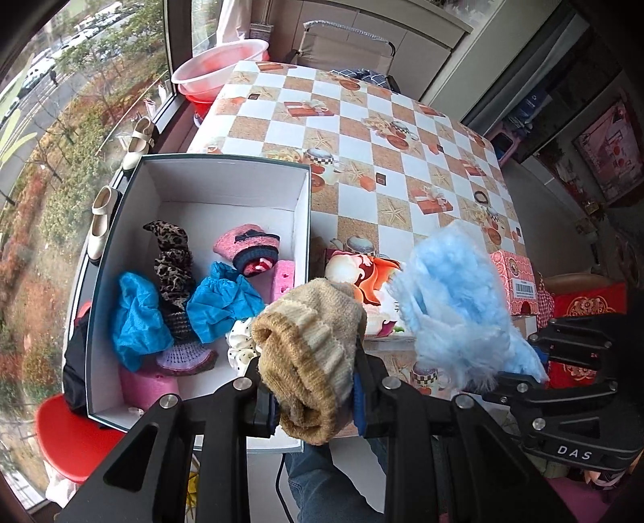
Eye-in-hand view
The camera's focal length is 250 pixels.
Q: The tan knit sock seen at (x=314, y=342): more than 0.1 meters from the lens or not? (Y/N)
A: N
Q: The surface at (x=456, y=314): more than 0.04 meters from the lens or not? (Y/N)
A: Y
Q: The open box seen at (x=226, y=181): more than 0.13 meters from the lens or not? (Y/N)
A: Y
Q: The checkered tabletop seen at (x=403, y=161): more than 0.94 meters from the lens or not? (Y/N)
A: N
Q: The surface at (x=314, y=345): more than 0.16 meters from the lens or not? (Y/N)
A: N
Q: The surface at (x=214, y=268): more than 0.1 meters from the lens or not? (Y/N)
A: Y
